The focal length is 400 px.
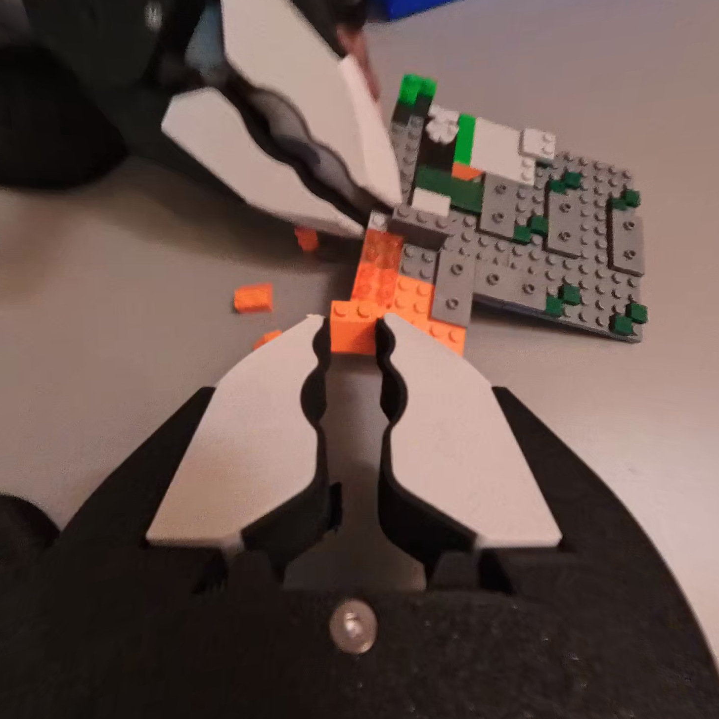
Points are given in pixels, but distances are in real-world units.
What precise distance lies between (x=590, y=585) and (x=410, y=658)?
2.9 centimetres

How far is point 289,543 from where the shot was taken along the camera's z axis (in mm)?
72

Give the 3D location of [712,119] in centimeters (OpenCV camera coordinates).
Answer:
(19.2, -13.1, 21.5)

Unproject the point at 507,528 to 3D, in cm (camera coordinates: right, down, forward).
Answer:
(2.4, 2.7, 6.6)

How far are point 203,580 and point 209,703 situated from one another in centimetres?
1.7

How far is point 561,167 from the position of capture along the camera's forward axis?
19.6 centimetres

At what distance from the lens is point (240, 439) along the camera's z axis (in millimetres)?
81

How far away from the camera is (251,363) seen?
4.00 inches

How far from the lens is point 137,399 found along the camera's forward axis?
0.619 ft

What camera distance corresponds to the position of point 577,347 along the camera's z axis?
18.0 centimetres

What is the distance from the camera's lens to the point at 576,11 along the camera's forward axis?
9.93 inches

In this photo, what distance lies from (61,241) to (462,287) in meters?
0.226

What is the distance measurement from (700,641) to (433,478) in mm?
39

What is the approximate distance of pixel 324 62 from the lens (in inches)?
5.08

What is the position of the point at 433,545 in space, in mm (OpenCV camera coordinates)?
(13, 32, 70)

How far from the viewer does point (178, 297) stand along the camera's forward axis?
206 mm

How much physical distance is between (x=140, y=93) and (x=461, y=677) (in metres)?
0.192
